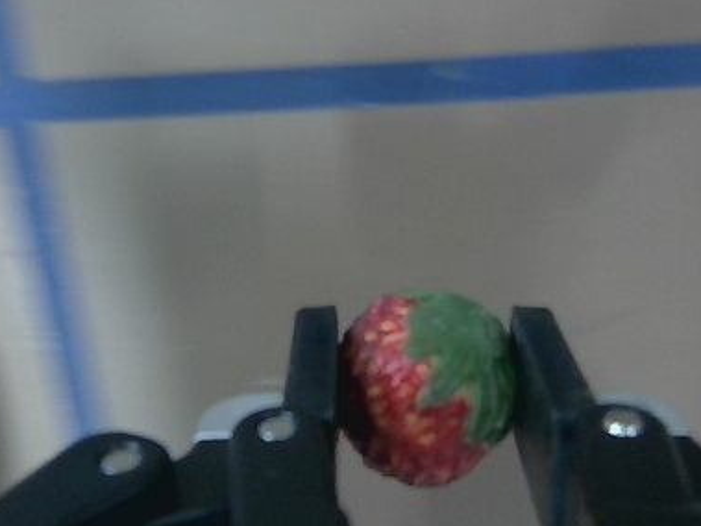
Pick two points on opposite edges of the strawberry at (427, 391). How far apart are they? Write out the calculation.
True span ≈ 3.1 cm
Endpoints: (427, 293), (427, 484)
Apparent span = 484 − 293 = 191 px
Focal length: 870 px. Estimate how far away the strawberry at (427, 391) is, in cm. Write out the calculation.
Depth = focal length × true span ÷ apparent span = 870 × 3.1 ÷ 191 = 14.1 cm
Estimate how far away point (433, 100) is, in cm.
19.2
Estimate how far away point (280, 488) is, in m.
0.097
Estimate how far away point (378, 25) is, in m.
0.188
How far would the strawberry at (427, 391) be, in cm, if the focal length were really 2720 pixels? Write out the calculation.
Depth = focal length × true span ÷ apparent span = 2720 × 3.1 ÷ 191 = 44.1 cm
